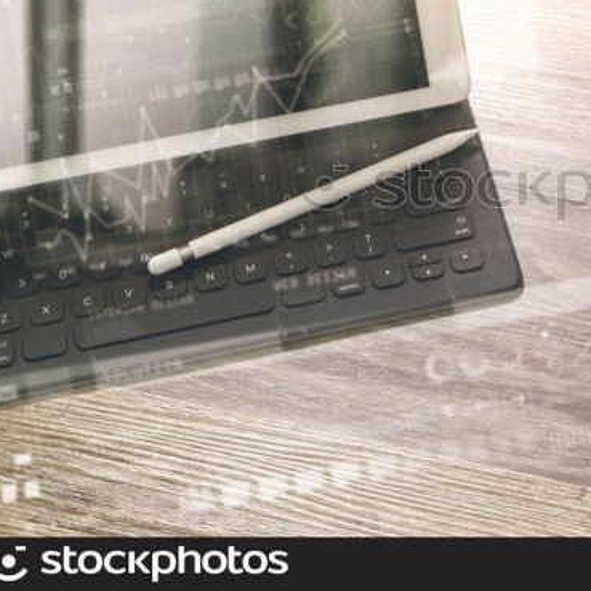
Question: Along the viewing direction, how far away is the stylus pen seen at [306, 201] in mm? Number only.
Answer: 804

Question: the depth at the keyboard key seen at [173, 317] in mm? Number only.
Answer: 777

Question: If I'm looking through this camera, how far away is the surface at [494, 345] in mm? Number only.
Answer: 771

Question: Length of the straight line joining the stylus pen seen at [306, 201] and the keyboard key seen at [173, 317] in mm? Number only.
Answer: 81

Question: Find the depth of the surface at [510, 144]. [mm] Number only.
Answer: 839

Question: Estimate the true distance between the surface at [494, 345] and the surface at [258, 314]. [mm] Number only.
Answer: 107

